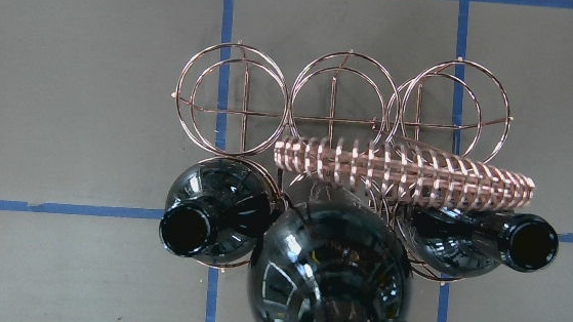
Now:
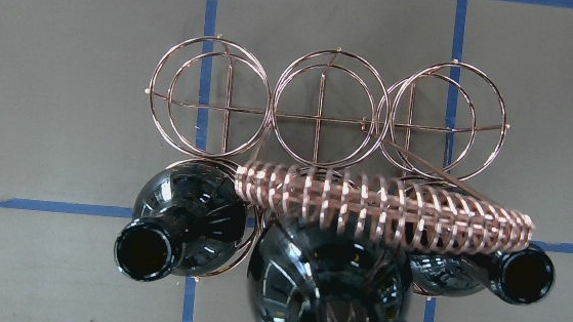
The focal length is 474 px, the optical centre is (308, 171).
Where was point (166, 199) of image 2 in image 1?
[196, 191]
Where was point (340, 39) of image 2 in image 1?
[350, 44]
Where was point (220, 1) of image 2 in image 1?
[236, 12]
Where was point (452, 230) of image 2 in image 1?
[463, 189]
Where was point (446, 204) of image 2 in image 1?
[458, 168]
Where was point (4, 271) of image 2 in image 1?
[36, 272]
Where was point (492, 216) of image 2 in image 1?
[498, 178]
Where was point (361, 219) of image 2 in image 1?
[385, 181]
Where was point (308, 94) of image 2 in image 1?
[320, 97]
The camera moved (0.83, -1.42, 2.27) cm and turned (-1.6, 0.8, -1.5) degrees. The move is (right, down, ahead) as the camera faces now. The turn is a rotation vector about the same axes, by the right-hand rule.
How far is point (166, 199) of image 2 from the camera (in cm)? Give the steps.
In image 1: (196, 191)
Lens distortion: small
With the camera's turn undone = (196, 191) rotated by (1.6, -0.8, 1.5) degrees = (189, 175)
Disparity in y = 175 - 199 = -24 px
Pixels from centre = 175 - 171 = 4 px
Depth = (focal length × move down - pixels from centre × move ahead) / disparity = (474 × (-1.42) - 4 × 2.27) / (-24) = (-673.08 - 9.08) / (-24) = -682.16 / (-24) = 28.4 cm
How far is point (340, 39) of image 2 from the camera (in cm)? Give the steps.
In image 1: (350, 44)
Lens distortion: small
With the camera's turn undone = (350, 44) rotated by (1.6, -0.8, 1.5) degrees = (347, 31)
Disparity in y = 31 - 39 = -8 px, too small to triangulate
Estimated depth ≈ 45.0 cm
